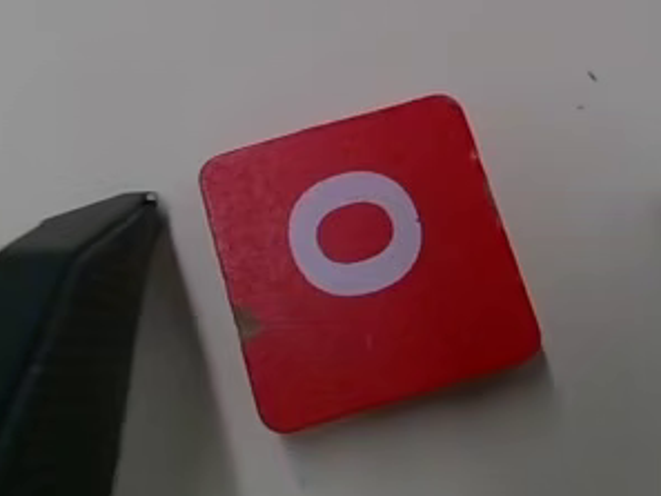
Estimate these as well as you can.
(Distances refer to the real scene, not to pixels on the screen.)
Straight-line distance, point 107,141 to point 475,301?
The distance is about 2.0 inches.
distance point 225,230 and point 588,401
About 1.8 inches, straight-line.
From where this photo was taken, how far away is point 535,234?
It's about 4.3 inches away.
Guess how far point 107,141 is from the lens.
Roughly 4.4 inches.
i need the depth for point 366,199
Around 3.9 inches.
